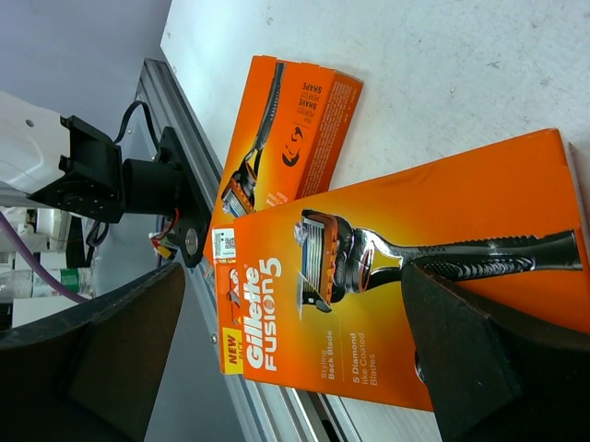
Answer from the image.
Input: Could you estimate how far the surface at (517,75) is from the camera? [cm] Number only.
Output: 15.2
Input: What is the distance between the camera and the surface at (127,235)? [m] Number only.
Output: 0.647
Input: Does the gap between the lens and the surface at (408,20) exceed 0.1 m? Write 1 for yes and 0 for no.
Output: 1
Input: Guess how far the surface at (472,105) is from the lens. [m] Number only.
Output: 0.167
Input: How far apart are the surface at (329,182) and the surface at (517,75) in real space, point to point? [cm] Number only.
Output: 11.8
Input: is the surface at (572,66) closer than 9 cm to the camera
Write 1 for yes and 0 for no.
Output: 0
